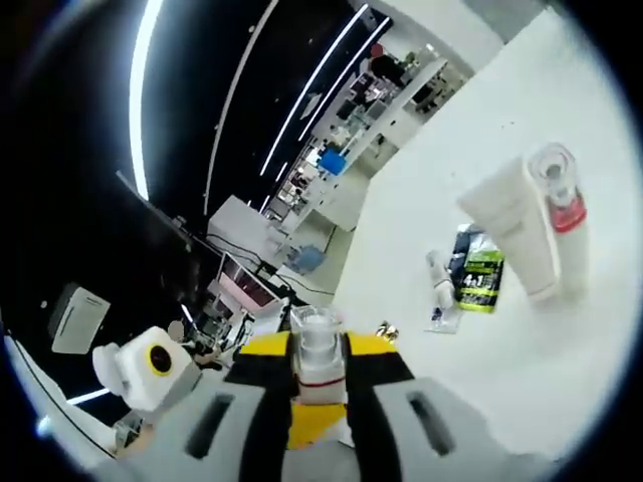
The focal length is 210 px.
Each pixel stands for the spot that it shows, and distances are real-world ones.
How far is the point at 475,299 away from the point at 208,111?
10.133 ft

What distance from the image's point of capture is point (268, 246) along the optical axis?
4.294 meters

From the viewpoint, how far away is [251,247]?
13.983 feet

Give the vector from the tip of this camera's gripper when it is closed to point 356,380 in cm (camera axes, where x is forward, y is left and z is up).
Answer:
(-5.6, -0.4, -0.2)

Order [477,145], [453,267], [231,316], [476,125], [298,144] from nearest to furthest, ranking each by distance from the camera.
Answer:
[453,267] → [477,145] → [476,125] → [231,316] → [298,144]

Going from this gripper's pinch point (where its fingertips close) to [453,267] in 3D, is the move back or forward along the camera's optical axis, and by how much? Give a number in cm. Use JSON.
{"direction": "forward", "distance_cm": 17.8}

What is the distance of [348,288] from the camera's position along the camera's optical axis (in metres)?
0.631

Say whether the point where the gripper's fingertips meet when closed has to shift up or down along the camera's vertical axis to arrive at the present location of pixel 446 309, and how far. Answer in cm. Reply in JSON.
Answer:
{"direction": "down", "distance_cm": 5.3}

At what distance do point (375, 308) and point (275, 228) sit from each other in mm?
3742

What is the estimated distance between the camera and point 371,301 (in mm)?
481

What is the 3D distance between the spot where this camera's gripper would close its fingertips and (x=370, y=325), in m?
0.340

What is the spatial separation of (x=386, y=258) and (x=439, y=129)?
0.583 metres

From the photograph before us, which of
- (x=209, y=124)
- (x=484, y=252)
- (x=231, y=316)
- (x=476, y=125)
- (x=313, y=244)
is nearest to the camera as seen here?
(x=484, y=252)

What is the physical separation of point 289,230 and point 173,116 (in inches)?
106.01

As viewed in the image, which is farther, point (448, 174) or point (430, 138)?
point (430, 138)

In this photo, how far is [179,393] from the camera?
0.106 meters

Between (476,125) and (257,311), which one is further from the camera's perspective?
(257,311)

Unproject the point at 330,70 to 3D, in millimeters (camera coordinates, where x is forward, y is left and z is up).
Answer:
(3827, -248, 4025)

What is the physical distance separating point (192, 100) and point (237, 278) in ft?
7.810

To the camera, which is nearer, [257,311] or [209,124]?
[257,311]

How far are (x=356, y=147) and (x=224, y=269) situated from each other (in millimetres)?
2787

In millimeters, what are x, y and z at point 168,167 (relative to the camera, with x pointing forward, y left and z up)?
(2198, 2048, 987)

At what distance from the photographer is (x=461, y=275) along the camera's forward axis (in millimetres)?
279

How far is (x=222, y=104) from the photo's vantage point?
2.229 meters

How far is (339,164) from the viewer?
9.265 feet

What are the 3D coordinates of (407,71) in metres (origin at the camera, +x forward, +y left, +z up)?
(2.373, -1.416, 2.716)

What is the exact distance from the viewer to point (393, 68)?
2.545 metres
